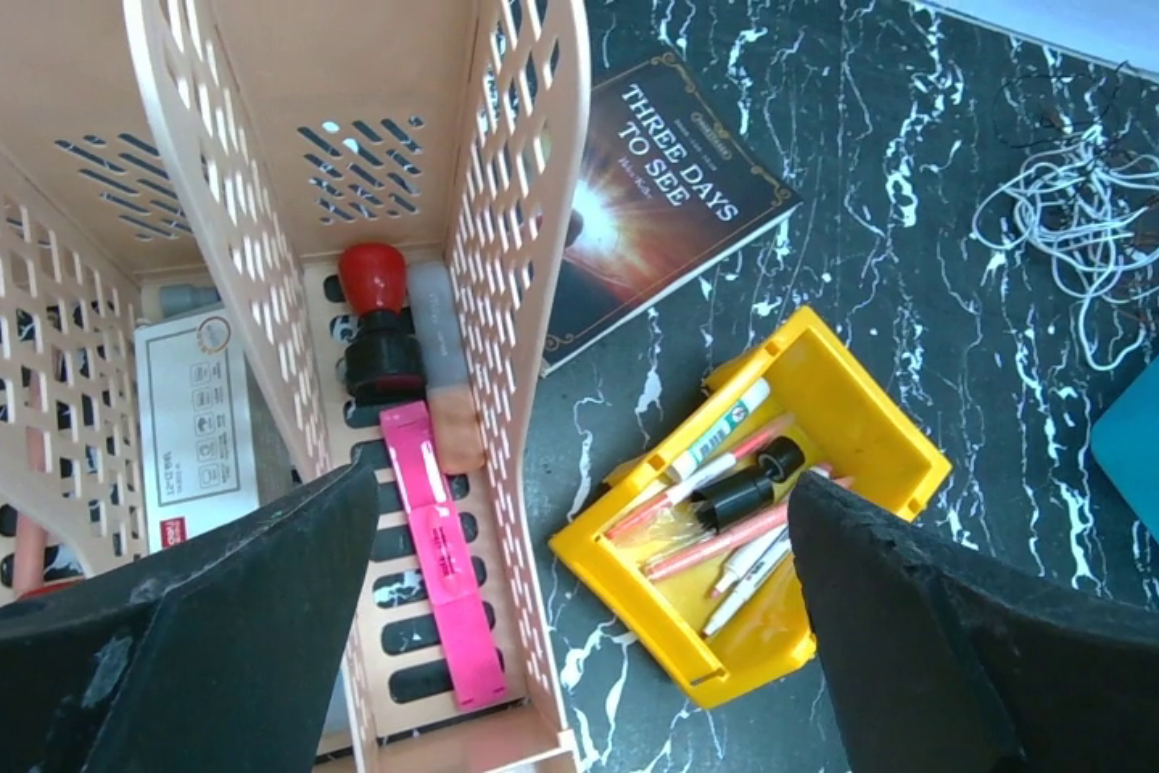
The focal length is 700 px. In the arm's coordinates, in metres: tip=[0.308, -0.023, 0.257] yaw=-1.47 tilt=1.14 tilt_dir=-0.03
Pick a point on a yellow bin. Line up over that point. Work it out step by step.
Yellow bin: pixel (853, 434)
Spot straight below the gripper: (466, 528)
Gap right in the image ≈ 0.214 m
Gap up in the image ≈ 0.055 m
Image right, in the arm's axes = (cos(yaw), sin(yaw)) = (cos(-1.47), sin(-1.47)) = (0.101, -0.995)
Image up, in the arm's axes = (-sin(yaw), cos(yaw)) = (0.995, 0.101)
Move = gap right × image right + gap up × image up = 0.214 × (0.101, -0.995) + 0.055 × (0.995, 0.101) = (0.076, -0.207) m
New position = tip + move = (0.308, -0.023) + (0.076, -0.207) = (0.384, -0.230) m
Distance to move = √(0.076² + (-0.207)²) = 0.221 m
Lined up to begin with (within 0.02 m)? 0.221 ≥ 0.02, so no
